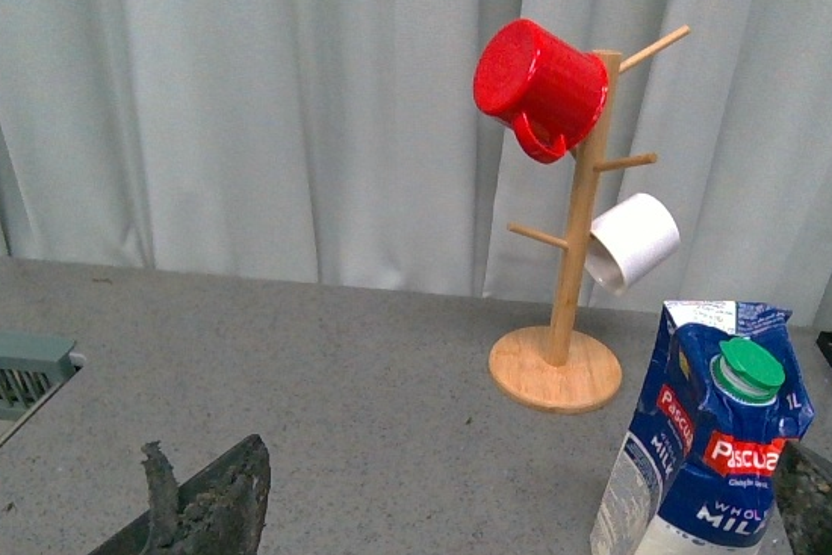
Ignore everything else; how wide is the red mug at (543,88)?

About 0.093 m across.

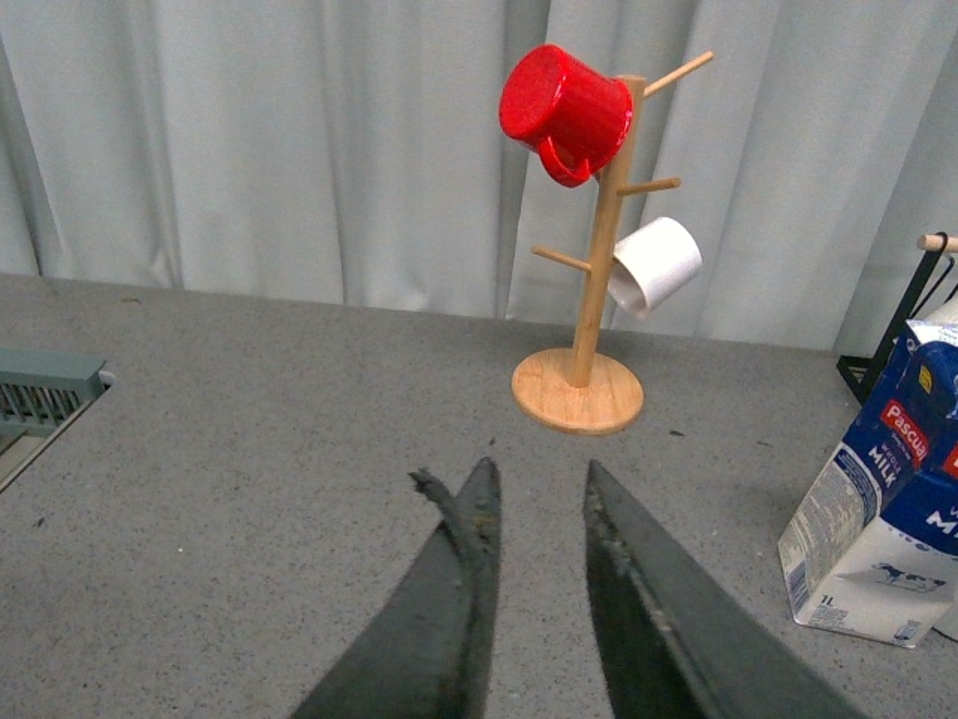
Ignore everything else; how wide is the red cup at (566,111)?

About 0.094 m across.

